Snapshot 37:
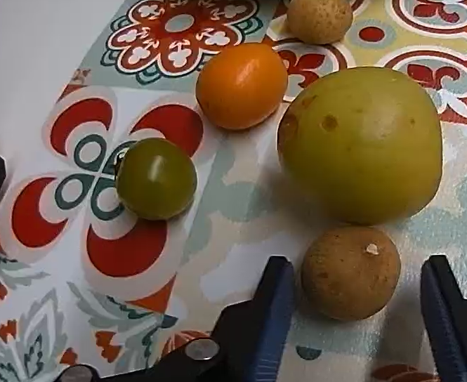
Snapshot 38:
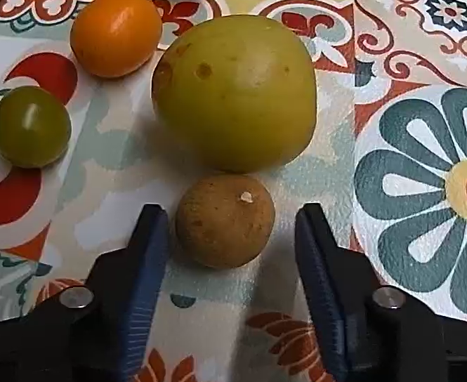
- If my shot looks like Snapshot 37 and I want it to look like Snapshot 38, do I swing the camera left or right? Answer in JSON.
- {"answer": "right"}
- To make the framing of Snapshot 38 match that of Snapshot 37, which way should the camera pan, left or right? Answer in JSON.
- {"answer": "left"}
